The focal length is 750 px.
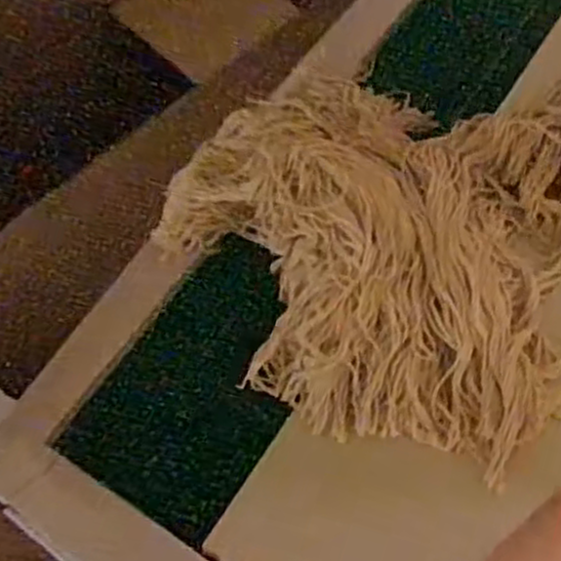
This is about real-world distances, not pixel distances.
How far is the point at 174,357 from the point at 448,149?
10.87 inches

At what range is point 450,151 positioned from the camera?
0.58m

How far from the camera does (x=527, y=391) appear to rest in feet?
1.65

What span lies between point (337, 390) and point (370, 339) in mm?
43

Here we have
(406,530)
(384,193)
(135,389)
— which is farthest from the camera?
(135,389)

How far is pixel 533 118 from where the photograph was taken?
1.839 feet

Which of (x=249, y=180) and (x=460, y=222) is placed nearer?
(x=460, y=222)

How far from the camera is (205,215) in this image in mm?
613

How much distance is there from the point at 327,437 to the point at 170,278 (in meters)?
0.19

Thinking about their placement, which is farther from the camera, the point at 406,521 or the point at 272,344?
the point at 272,344

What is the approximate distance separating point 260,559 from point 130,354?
194mm

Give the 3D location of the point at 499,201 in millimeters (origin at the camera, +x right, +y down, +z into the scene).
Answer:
(172, -62, 568)

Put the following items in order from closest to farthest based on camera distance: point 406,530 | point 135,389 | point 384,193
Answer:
point 406,530
point 384,193
point 135,389

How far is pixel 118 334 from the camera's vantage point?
61.4cm

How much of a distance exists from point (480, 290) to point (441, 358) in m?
0.06

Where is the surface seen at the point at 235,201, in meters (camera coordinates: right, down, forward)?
(-0.034, -0.063, 0.610)

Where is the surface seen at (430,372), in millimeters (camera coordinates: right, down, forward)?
(106, 65, 519)

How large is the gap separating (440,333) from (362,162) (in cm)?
15.6

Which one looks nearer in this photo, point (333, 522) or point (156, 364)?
point (333, 522)

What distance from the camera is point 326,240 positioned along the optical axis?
53.8 centimetres

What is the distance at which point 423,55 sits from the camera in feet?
2.23

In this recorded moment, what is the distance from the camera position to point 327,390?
53.1cm

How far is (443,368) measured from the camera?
0.52 m
